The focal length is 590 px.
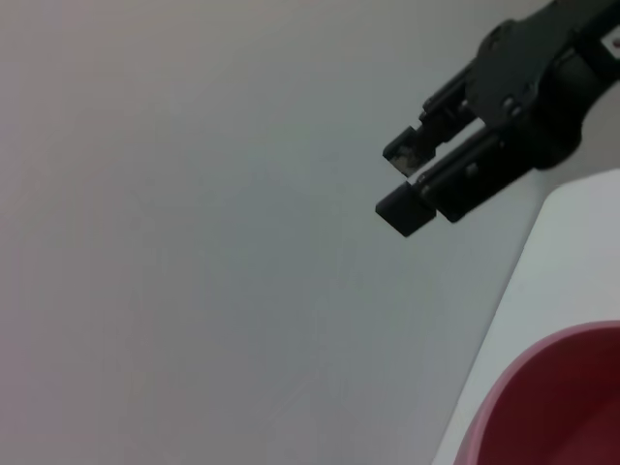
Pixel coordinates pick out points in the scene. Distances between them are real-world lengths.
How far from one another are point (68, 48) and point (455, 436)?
387 millimetres

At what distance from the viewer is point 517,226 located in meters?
0.611

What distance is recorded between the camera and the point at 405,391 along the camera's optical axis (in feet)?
1.495

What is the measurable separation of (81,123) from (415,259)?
283 mm

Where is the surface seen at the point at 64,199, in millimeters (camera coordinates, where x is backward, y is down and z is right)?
(-332, -20, -133)

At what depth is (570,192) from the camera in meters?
0.628

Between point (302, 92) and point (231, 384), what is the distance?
22.7 centimetres

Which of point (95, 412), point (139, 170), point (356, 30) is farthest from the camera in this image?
point (356, 30)

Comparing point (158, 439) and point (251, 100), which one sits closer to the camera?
point (158, 439)

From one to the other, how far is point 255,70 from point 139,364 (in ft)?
0.741

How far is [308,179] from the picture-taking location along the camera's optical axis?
44.1 centimetres

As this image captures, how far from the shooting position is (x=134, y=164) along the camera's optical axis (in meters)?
0.360

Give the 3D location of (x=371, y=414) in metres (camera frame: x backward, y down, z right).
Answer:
(-0.429, 0.130, 0.049)

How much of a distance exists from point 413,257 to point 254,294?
0.167m

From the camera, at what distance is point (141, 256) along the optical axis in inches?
13.64

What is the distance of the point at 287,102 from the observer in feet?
1.460

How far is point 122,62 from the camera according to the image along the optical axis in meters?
0.372

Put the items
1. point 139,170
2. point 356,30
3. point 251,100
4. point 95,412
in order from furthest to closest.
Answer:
1. point 356,30
2. point 251,100
3. point 139,170
4. point 95,412

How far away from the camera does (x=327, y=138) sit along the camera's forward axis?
0.463 meters

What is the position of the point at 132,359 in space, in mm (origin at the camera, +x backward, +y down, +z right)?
(-329, 69, -95)

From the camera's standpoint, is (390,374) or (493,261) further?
(493,261)

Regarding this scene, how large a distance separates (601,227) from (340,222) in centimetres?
26.4

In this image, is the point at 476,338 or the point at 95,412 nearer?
the point at 95,412
